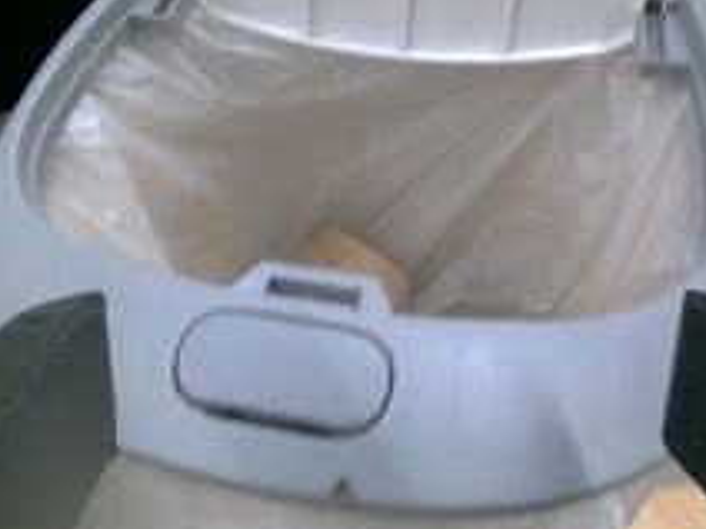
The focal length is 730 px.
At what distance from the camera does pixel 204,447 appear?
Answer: around 129 mm
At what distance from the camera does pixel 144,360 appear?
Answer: around 138 mm
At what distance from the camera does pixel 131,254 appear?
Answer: around 230 mm
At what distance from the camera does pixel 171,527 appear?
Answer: around 154 mm
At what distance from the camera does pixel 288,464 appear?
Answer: around 127 mm
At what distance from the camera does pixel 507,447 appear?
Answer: around 127 mm
